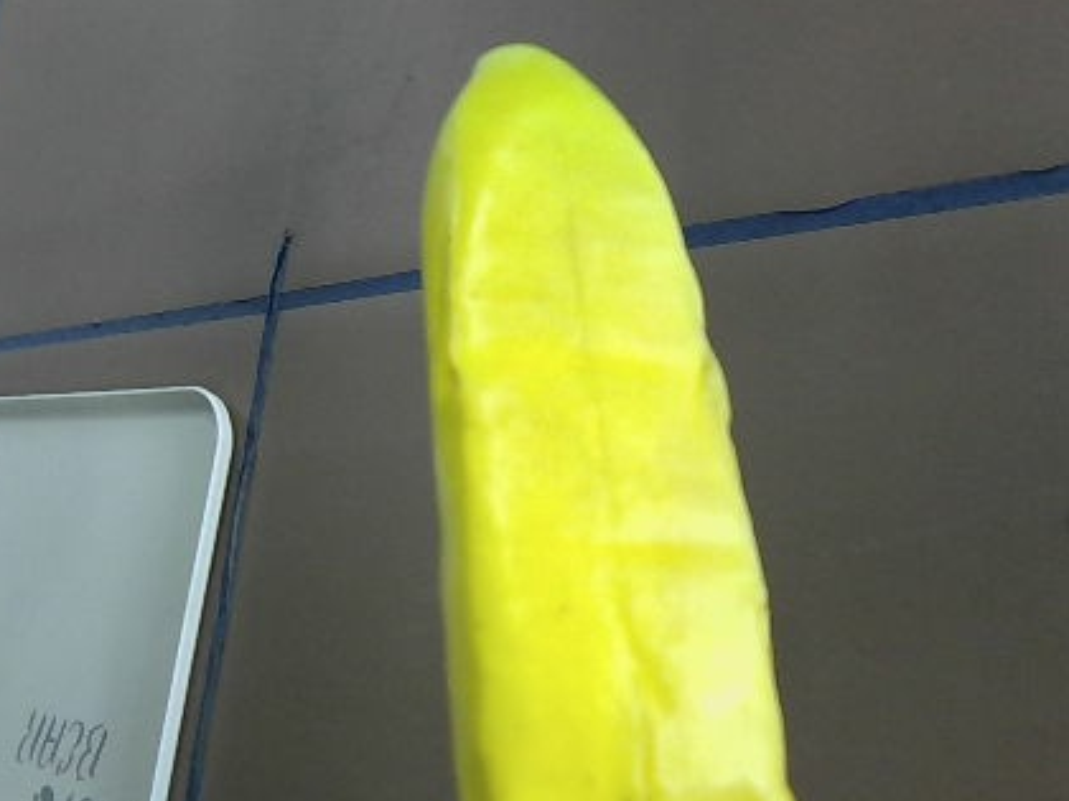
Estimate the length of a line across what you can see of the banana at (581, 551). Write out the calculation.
Real size ≈ 3.3 cm
Edges: (443, 565), (752, 535)
Size in pixels = sqrt((752 - 443)^2 + (565 - 535)^2) = 310 px
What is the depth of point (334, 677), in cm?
53.0
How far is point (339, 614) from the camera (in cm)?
53.7
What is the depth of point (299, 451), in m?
0.58
